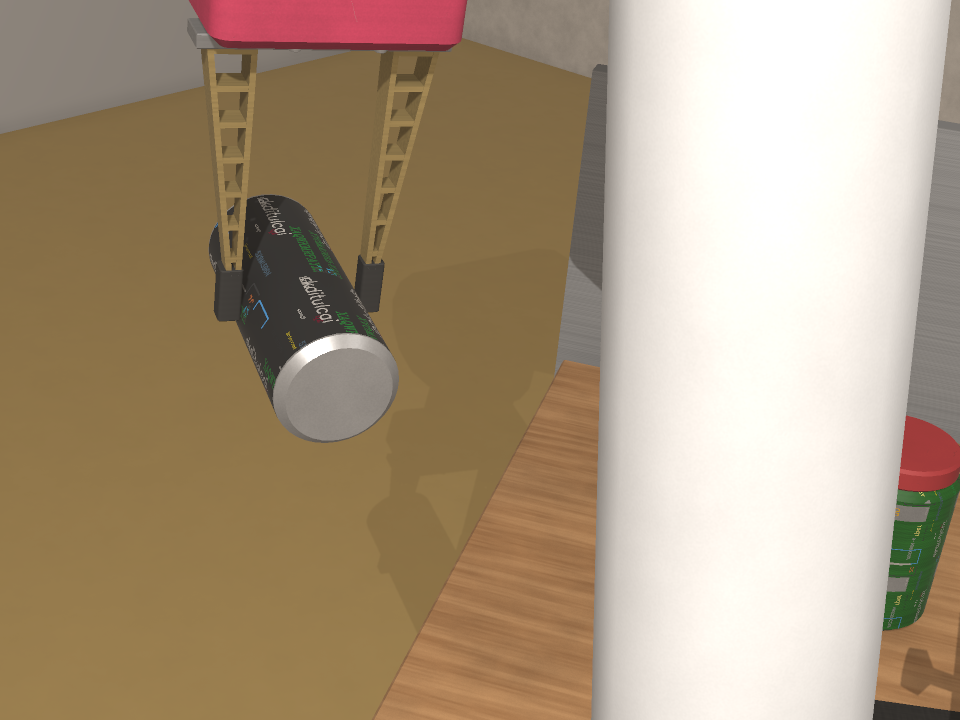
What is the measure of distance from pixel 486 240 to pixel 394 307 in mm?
411

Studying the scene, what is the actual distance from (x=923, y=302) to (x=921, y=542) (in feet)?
0.992

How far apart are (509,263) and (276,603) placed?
1.246m

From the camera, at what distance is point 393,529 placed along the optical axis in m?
2.108

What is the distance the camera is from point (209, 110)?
1.804ft

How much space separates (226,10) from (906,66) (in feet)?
0.894

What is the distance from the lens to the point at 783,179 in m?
0.316

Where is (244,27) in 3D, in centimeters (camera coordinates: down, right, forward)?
(-12.1, -8.6, 50.8)

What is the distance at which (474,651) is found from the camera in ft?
2.827

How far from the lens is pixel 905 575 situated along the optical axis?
885 millimetres

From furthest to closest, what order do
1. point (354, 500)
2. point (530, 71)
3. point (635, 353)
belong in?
point (530, 71)
point (354, 500)
point (635, 353)

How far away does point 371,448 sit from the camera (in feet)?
7.555

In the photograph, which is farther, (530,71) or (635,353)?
(530,71)

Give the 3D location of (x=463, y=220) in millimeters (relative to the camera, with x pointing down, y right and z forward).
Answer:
(-319, -38, 3185)

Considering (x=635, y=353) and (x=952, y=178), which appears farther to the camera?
(x=952, y=178)

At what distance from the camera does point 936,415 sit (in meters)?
1.157

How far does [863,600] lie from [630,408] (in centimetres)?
8.1

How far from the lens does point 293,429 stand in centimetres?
56.7

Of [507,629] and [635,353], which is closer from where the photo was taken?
[635,353]

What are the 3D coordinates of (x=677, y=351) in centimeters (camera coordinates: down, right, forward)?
(-0.2, 4.8, 33.9)

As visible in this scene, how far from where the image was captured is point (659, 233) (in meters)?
0.335

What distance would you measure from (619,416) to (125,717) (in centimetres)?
149.5

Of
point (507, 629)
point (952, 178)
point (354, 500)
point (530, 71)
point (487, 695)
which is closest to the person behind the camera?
point (487, 695)
